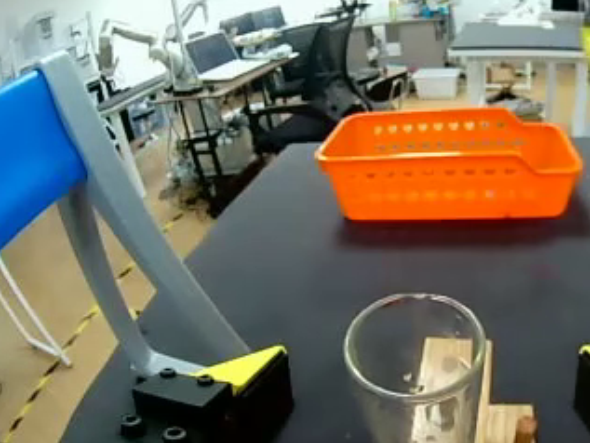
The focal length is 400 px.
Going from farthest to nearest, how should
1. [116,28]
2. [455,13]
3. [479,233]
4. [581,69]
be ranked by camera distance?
[455,13] → [116,28] → [581,69] → [479,233]

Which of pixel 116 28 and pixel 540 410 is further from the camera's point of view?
pixel 116 28

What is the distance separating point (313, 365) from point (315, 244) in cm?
16.8

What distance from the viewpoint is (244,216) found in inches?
21.59

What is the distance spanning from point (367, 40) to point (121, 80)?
3325mm

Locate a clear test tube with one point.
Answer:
(415, 412)

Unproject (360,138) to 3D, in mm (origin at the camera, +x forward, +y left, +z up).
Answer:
(540, -89, 116)

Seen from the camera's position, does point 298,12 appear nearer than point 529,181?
No

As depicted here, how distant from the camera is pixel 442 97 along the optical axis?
334.7 cm

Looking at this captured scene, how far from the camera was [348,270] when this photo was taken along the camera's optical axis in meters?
0.397

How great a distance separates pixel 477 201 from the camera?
0.390m

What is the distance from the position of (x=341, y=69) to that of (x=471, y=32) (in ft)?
2.462

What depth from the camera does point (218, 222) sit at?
1.819 feet

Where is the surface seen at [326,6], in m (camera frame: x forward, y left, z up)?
(4.866, -0.248, 2.914)

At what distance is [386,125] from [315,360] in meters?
0.339

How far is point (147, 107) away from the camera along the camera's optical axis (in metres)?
4.586

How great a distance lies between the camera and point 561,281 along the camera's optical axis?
0.294 m

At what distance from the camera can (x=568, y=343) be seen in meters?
0.240
